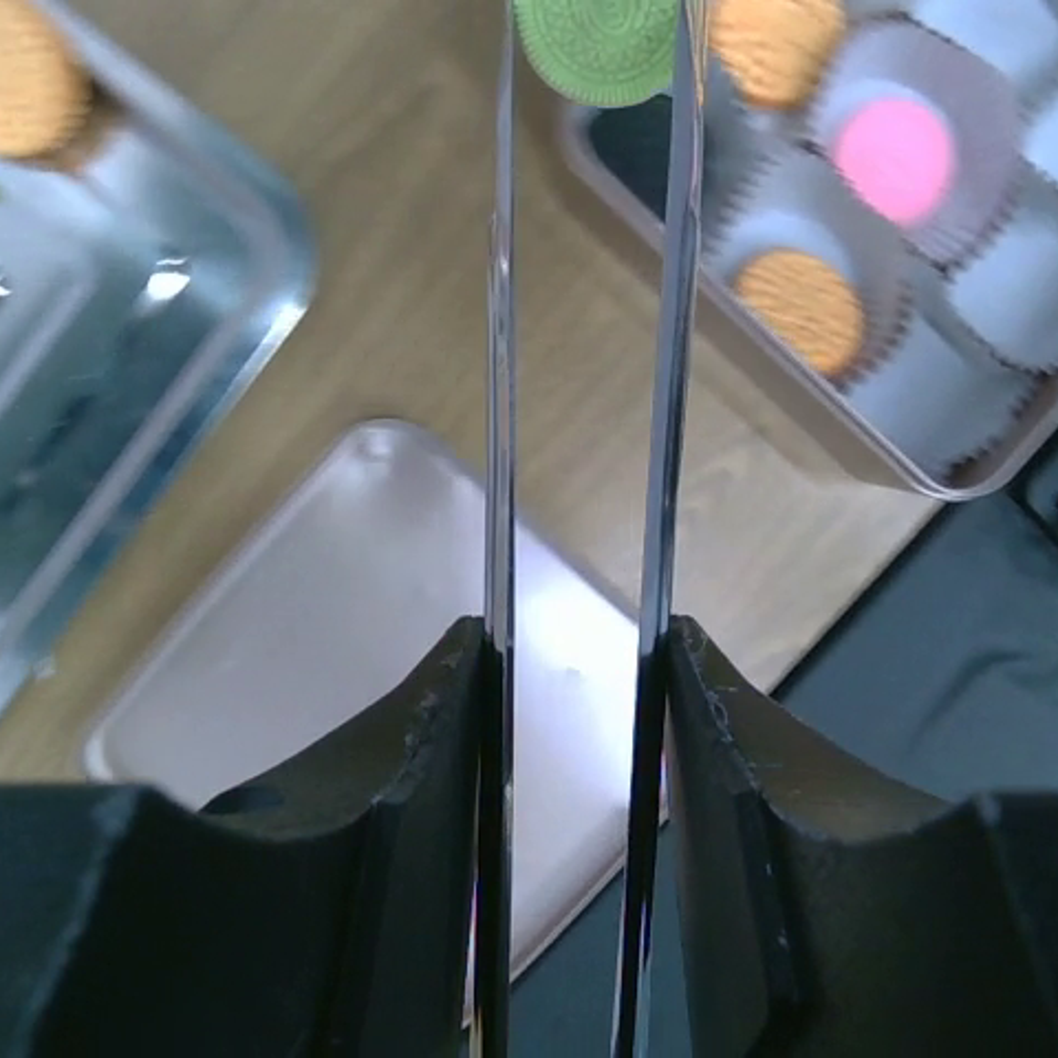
narrower than 0.8 inches, the pink cookie at (895, 155)?
No
At what distance from the camera does the dotted orange cookie at (796, 296) appear? (Unit: inches)
11.9 inches
